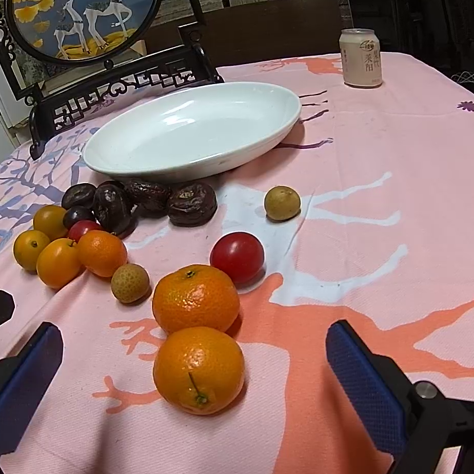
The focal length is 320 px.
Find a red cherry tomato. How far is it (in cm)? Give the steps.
Position in the image: (236, 254)
Opposite edges: (219, 240), (259, 270)
Span in the image = √((259 − 219)² + (270 − 240)²) = 50 px
Real span ≈ 3.0 cm
Distance = focal length × real span / span in the image = 320 × 3.0 / 50 = 19.2 cm
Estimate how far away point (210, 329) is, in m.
0.14
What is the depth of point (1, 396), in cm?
6.4
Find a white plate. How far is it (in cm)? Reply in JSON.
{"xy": [199, 132], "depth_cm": 37.8}
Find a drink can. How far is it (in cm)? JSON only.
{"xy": [358, 44], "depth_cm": 35.2}
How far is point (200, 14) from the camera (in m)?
0.50
